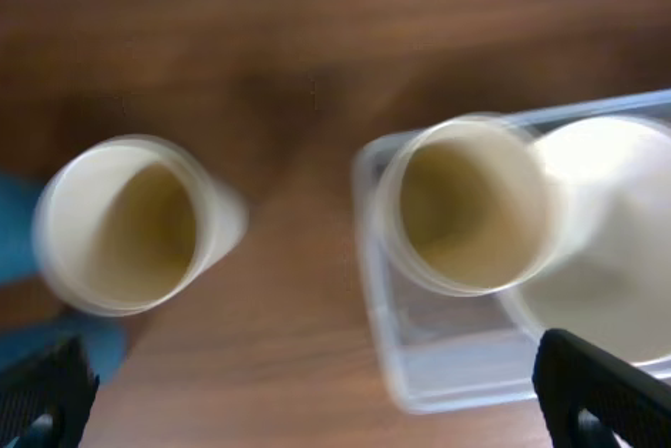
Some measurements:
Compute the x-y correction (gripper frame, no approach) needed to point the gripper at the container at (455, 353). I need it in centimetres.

11.9 centimetres to the right, 22.9 centimetres down.

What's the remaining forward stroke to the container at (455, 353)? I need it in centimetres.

22.7 centimetres.

